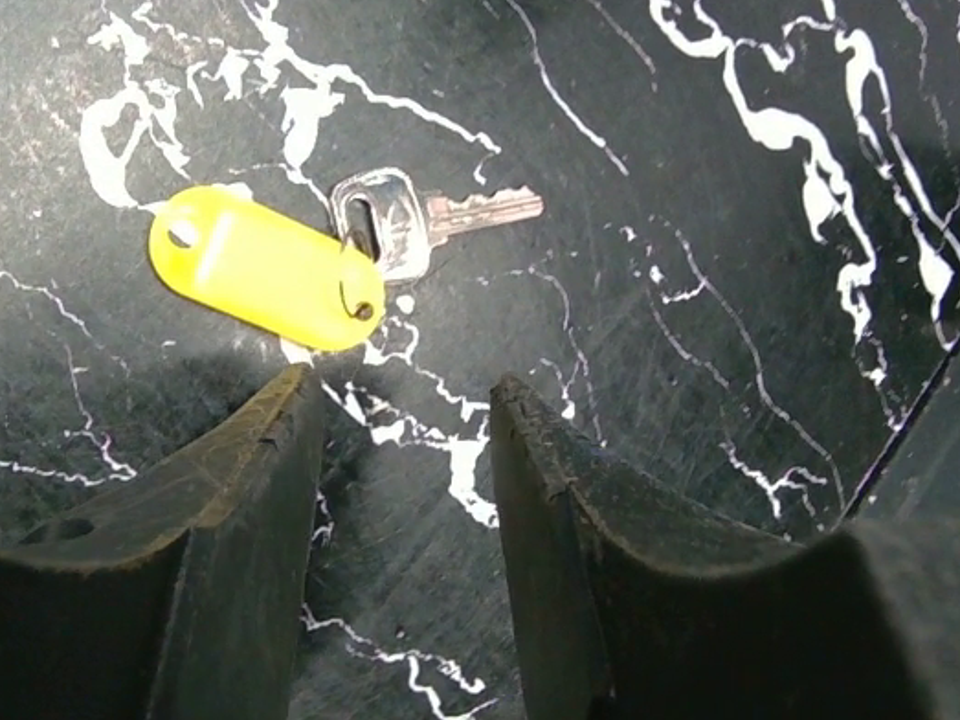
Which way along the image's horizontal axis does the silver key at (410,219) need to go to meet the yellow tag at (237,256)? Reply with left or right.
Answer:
left
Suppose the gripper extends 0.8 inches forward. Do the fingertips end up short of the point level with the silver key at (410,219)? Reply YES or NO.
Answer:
YES
